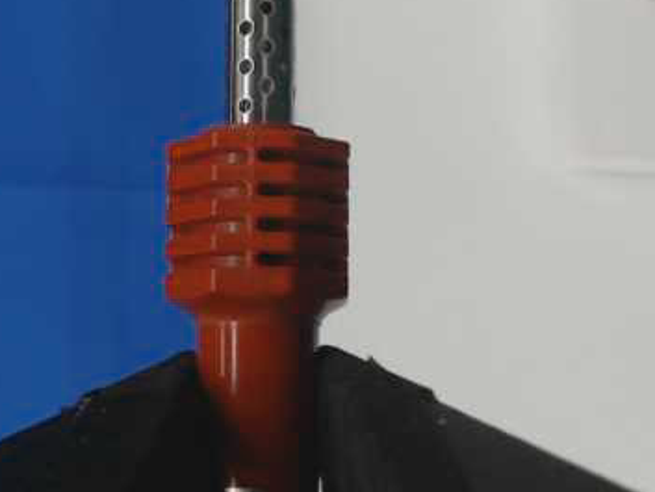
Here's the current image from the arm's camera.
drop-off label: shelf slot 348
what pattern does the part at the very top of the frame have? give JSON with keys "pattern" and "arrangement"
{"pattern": "round holes", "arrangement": "lengthwise rows"}

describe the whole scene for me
A red tool that looks like a soldering iron stands upright between two black gripper fingers, with its metal shaft running out of the top of the frame. Behind it, the left side is plain blue and the right side is pale grey.

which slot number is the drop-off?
The drop-off is shelf slot 348.

The soldering iron seen at column 255, row 335 is less than 3.7 inches from camera, true?
no

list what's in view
A red-handled tool with a metal shaft, two black gripper fingers, and a blue and pale grey background.

how far the soldering iron seen at column 255, row 335 from pixel column 338, row 242
Report lengths in inches.
0.7 inches

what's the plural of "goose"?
The plural of "goose" is "geese".

